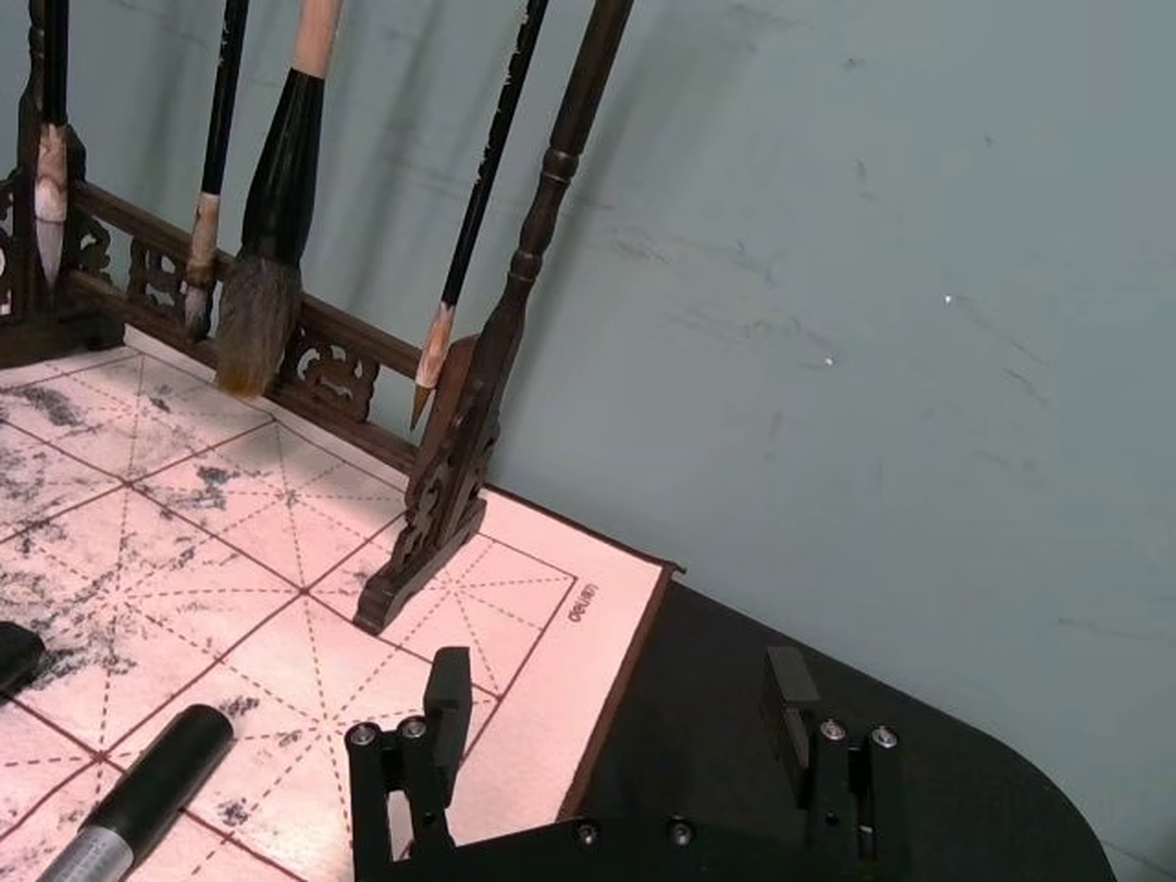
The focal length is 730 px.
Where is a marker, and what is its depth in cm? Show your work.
Pixel: (157, 781)
Endpoints: (116, 785), (168, 831)
Apparent span = sqrt((168 - 116)^2 + (831 - 785)^2) = 69 px
Real span ≈ 2.1 cm
Depth = focal length * real span / apparent span = 730 * 2.1 / 69 = 22.2 cm
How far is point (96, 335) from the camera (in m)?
0.415
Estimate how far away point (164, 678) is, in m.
0.261
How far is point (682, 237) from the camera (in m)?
0.379
